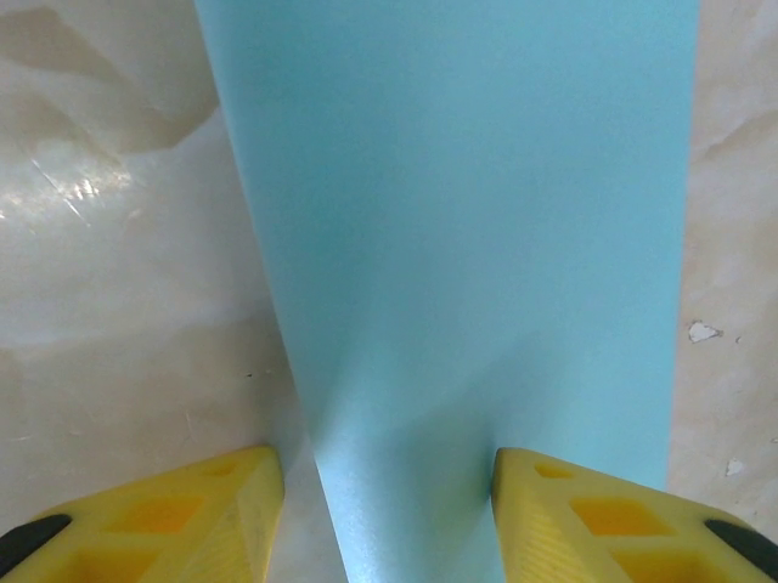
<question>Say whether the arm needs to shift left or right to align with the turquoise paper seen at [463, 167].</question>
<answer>right</answer>
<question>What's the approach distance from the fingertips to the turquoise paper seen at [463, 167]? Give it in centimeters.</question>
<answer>1.4</answer>
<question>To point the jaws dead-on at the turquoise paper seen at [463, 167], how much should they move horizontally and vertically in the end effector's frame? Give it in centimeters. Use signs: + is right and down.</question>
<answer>1.3, -5.6</answer>
